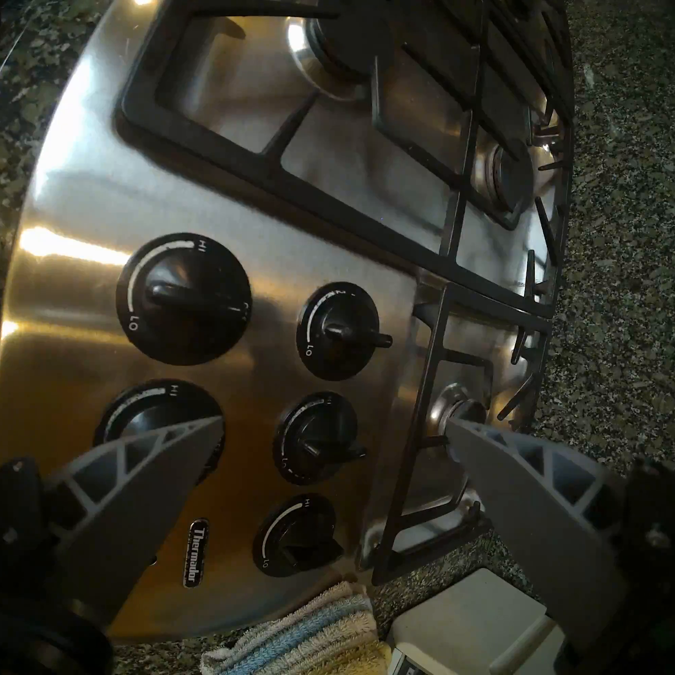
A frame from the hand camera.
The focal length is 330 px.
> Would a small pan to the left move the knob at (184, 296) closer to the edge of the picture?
No
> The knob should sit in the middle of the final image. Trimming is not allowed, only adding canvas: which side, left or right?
Left
